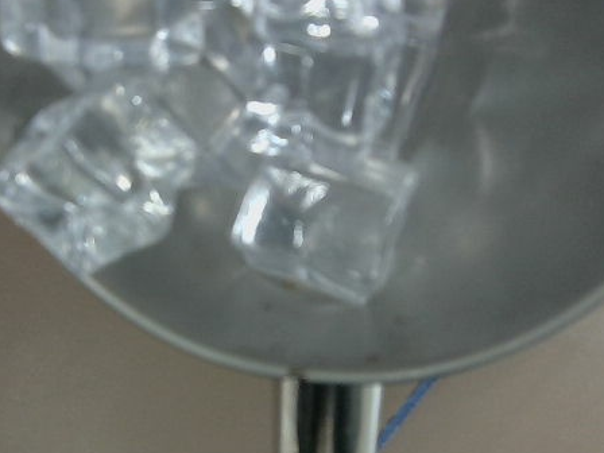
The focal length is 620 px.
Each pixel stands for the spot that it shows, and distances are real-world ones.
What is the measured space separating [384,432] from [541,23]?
1.064ft

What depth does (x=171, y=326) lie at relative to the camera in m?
0.12

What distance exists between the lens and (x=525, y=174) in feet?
0.51

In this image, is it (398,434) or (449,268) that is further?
(398,434)

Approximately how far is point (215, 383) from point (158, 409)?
0.04 metres

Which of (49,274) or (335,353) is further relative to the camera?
(49,274)

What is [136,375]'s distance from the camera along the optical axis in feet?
1.09

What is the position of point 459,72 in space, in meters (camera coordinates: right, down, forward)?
(0.039, -0.039, 0.158)

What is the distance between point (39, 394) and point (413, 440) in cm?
25.1

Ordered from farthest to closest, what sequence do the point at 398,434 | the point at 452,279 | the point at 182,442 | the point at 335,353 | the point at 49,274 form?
the point at 398,434
the point at 182,442
the point at 49,274
the point at 452,279
the point at 335,353

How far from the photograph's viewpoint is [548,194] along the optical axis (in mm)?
153

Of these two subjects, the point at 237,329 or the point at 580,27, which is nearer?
the point at 237,329

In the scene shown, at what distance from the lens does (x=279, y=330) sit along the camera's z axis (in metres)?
0.12

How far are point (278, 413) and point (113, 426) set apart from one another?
261 millimetres

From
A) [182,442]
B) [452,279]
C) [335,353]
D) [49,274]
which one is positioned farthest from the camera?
[182,442]

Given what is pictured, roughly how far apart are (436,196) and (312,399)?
0.06 metres

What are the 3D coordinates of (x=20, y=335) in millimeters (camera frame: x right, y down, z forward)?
(-136, 53, 296)

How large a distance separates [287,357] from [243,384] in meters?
0.26

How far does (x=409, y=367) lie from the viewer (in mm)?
117

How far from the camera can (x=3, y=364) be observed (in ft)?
0.99

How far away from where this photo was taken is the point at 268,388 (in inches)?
14.53

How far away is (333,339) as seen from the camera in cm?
12.1

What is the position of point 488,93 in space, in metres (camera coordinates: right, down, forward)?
(0.046, -0.033, 0.158)
